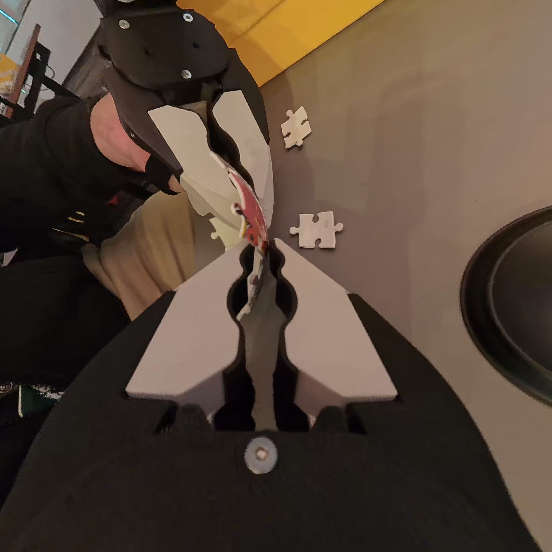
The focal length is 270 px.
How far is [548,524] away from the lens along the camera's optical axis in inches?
4.44

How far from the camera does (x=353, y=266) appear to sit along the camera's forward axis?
0.18 meters

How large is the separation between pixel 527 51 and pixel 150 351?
23.7 cm

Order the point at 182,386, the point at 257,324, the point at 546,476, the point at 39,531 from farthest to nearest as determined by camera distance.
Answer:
1. the point at 257,324
2. the point at 546,476
3. the point at 182,386
4. the point at 39,531

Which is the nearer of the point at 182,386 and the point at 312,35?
the point at 182,386

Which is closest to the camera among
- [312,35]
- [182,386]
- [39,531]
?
[39,531]

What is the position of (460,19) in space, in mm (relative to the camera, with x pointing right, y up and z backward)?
(118, 165, -178)

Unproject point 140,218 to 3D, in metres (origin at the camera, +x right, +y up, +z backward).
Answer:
(-0.197, 0.084, -0.382)

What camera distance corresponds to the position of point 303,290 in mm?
97

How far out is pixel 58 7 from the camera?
2.99m

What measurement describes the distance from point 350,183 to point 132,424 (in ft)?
0.61

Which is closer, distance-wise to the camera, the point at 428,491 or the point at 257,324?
the point at 428,491

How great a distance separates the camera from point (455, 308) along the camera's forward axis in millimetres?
144

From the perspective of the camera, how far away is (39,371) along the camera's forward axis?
0.691 feet

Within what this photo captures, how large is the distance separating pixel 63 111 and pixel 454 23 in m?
0.32

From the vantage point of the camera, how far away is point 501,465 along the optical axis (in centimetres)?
12.3

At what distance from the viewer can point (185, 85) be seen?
0.534ft

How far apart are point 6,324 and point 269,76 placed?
1.067 ft

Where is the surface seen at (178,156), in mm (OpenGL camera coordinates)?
(-57, 70, -154)

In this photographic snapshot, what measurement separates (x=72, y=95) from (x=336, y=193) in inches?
115.43

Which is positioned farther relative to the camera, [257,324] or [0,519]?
[257,324]

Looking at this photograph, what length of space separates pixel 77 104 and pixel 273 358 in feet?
0.94

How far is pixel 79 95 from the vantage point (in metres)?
3.20
